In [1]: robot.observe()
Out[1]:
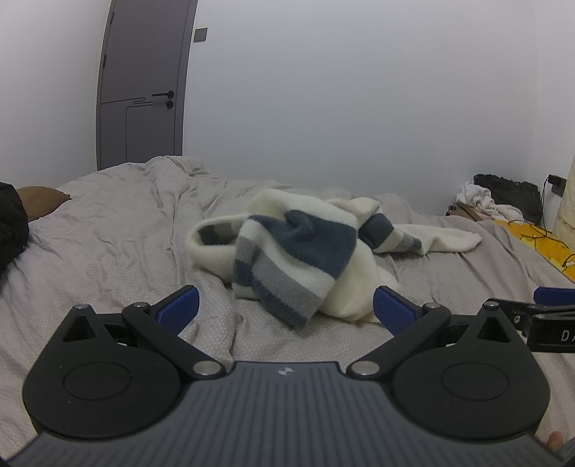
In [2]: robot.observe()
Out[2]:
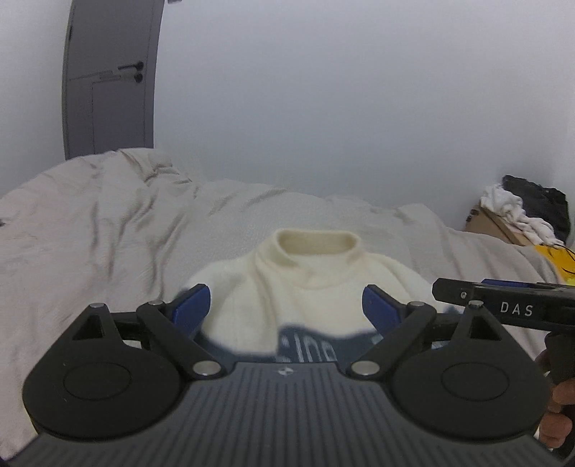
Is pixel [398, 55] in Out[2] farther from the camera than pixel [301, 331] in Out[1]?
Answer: yes
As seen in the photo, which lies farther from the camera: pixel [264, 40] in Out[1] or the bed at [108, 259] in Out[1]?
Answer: pixel [264, 40] in Out[1]
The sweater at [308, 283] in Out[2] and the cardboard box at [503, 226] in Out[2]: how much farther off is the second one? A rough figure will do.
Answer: roughly 0.4 m
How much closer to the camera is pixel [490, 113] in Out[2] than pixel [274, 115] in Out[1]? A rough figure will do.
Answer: 0.6 m
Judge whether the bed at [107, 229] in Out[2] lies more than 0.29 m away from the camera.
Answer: yes
